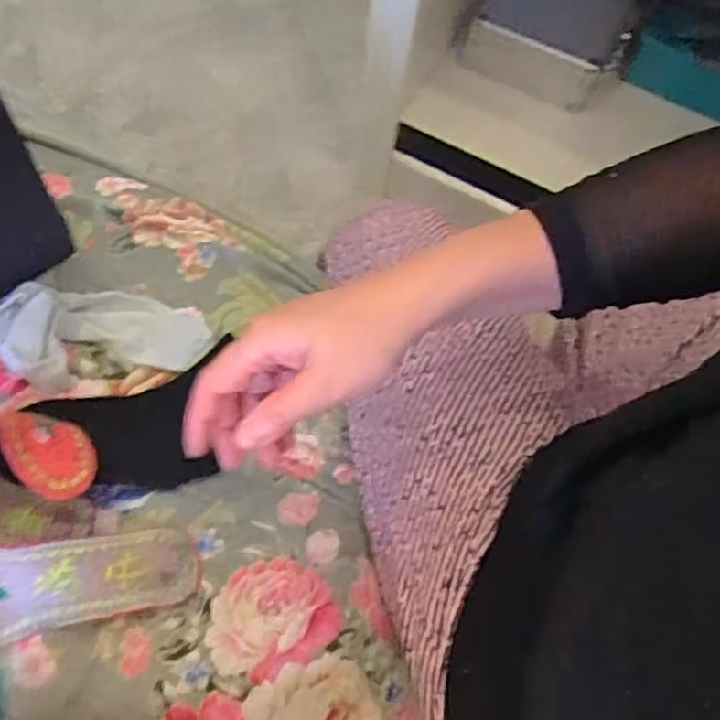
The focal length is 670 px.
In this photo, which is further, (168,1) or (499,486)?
(168,1)

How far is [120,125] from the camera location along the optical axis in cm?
124.5

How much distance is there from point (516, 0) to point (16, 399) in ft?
3.774

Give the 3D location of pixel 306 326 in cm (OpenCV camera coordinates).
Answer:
(-2.7, -1.7, 33.2)

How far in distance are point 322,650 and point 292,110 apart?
3.530 feet

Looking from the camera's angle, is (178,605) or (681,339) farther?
(681,339)

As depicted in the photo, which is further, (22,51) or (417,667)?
(22,51)

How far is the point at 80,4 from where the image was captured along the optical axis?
4.599 ft

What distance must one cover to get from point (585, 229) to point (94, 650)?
403mm

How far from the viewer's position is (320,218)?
116.0 cm

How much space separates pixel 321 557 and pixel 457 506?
125mm

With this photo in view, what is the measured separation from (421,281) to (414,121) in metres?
0.888

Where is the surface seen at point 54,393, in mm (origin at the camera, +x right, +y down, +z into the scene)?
(-243, 27, 513)

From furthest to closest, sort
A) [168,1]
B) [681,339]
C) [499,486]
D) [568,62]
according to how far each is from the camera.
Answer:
[168,1], [568,62], [681,339], [499,486]

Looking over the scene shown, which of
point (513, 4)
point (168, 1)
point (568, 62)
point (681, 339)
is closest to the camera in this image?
point (681, 339)

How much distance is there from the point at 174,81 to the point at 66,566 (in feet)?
3.607

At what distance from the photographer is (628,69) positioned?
3.657ft

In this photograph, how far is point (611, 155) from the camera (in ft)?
3.883

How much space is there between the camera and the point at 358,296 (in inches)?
13.42

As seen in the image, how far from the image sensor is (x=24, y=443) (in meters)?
0.434

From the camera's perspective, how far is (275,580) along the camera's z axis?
19.23 inches

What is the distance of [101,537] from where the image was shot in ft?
1.509

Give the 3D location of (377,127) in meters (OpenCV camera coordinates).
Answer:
(0.030, -0.429, 1.213)
